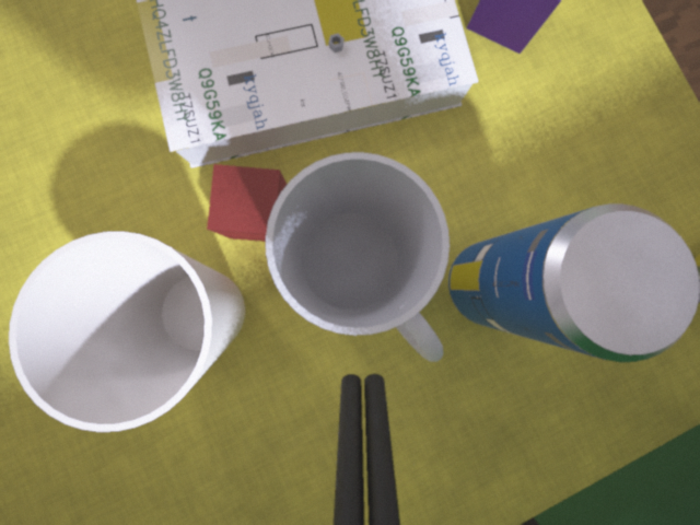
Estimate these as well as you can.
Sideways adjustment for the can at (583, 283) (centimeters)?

Close to 8.9 centimeters to the right.

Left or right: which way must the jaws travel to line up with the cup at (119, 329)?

That's left.

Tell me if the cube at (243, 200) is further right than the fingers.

No.

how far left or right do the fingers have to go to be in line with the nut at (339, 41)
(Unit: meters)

Roughly 0.015 meters to the left.

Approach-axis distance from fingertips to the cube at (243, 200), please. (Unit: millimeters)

About 134 millimeters along the axis.

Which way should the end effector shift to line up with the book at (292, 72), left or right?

The book at (292, 72)? left.

